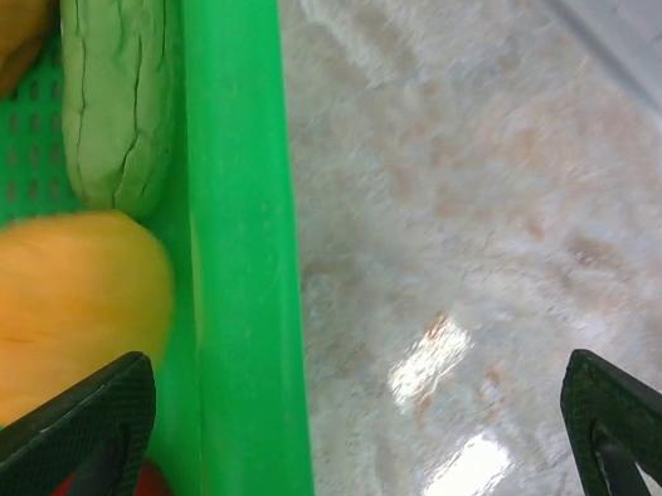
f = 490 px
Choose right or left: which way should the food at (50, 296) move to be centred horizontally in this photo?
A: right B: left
A
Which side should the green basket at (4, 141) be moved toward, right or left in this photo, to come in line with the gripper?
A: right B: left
A
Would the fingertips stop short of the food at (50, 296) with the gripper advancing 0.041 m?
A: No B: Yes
A
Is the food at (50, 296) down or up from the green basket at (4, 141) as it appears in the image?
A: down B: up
A
